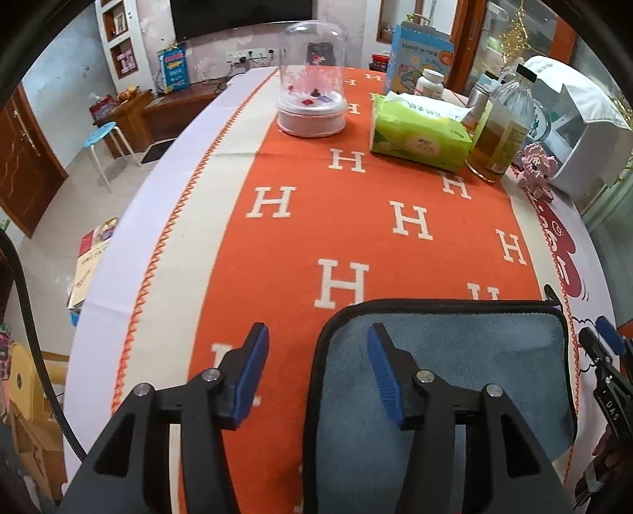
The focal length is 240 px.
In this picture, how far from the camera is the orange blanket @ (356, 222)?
24.4 cm

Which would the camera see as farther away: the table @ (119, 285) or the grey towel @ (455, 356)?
The table

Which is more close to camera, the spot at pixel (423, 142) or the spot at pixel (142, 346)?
The spot at pixel (142, 346)

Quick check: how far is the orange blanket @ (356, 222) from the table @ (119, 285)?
26.7 cm

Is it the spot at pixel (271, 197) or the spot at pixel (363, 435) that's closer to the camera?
The spot at pixel (363, 435)

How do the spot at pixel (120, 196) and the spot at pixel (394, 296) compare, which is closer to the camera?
The spot at pixel (394, 296)

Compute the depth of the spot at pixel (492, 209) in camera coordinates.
26.7 cm

